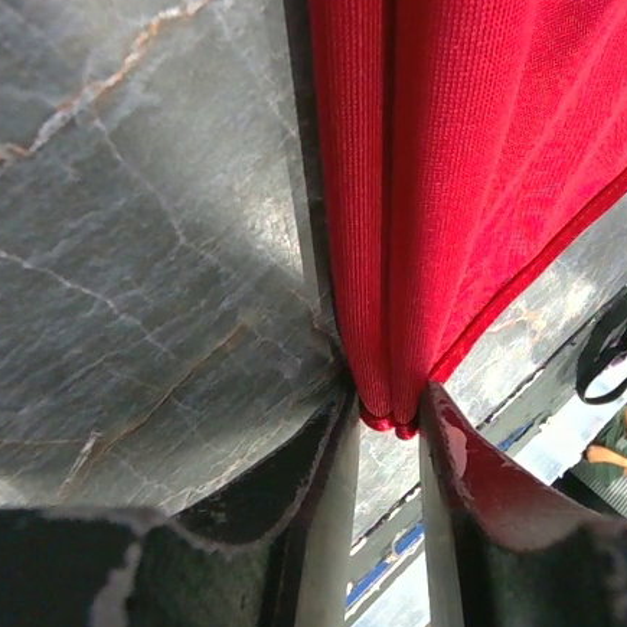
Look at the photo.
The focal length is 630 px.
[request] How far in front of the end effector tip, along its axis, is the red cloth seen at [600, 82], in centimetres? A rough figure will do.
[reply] 5 cm
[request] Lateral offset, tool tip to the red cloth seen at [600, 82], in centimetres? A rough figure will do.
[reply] right 5 cm
